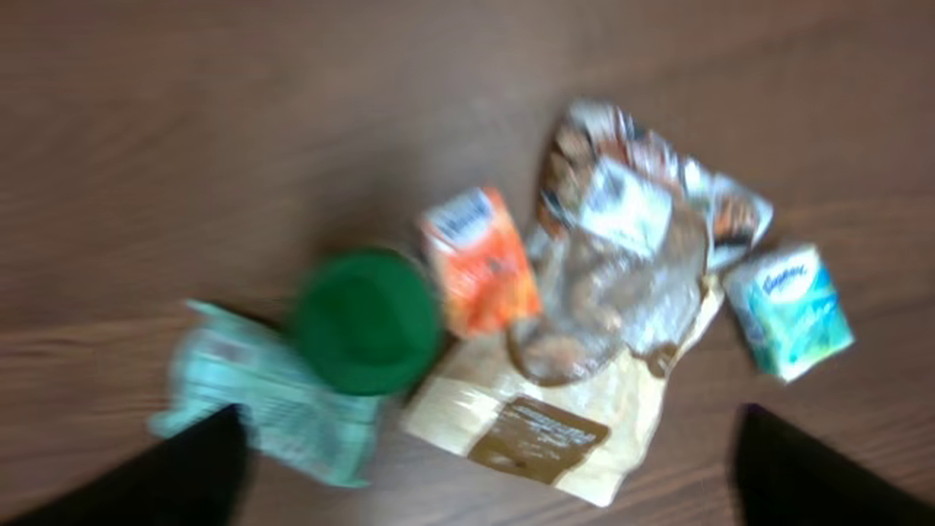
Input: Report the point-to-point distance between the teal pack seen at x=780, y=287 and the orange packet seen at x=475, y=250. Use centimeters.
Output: 18.9 cm.
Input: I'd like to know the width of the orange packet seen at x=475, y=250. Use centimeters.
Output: 5.0 cm.
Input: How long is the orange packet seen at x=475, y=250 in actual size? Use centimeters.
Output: 7.8 cm.
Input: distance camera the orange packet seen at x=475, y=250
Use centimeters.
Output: 26.1 cm.
